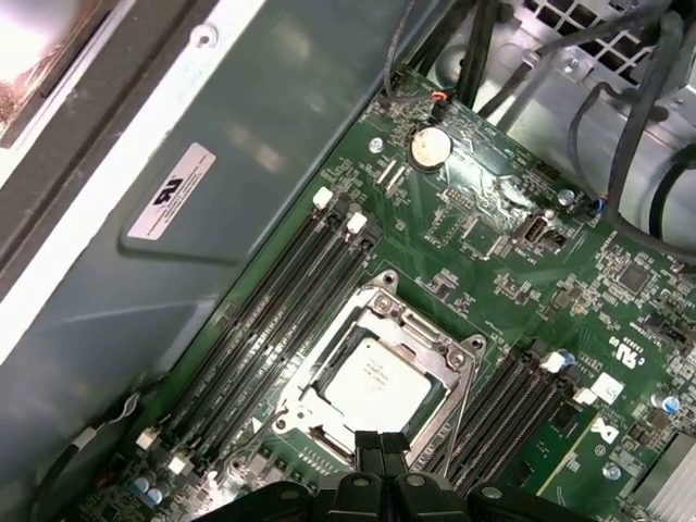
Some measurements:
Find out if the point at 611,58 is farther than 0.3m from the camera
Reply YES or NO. NO.
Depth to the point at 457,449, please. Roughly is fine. 0.22m.
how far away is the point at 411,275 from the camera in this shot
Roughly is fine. 0.22m.
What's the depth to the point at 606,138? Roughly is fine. 0.23m.
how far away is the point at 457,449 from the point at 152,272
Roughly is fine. 0.17m.
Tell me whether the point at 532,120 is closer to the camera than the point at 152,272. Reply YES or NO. NO.
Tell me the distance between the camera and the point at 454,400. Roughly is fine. 0.22m.
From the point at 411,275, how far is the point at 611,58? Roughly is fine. 0.15m.
